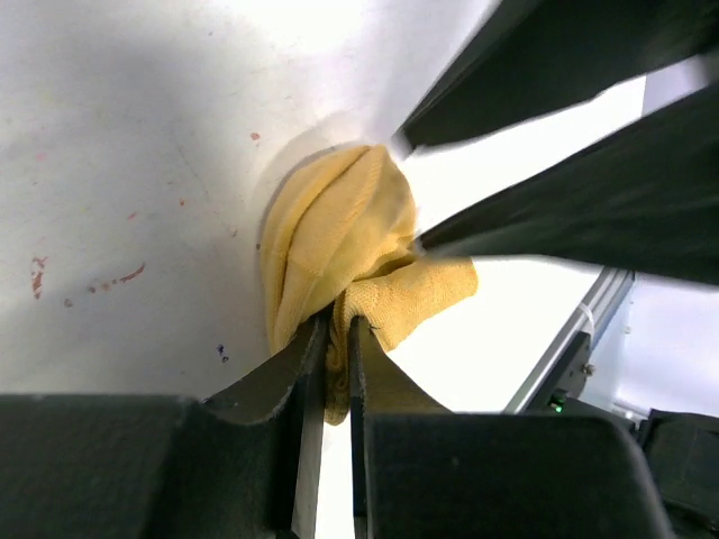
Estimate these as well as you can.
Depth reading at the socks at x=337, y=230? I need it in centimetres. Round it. 12 cm
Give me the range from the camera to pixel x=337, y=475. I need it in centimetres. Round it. 5 cm
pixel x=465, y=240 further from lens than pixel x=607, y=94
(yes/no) no
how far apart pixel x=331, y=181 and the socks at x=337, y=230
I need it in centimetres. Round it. 2 cm
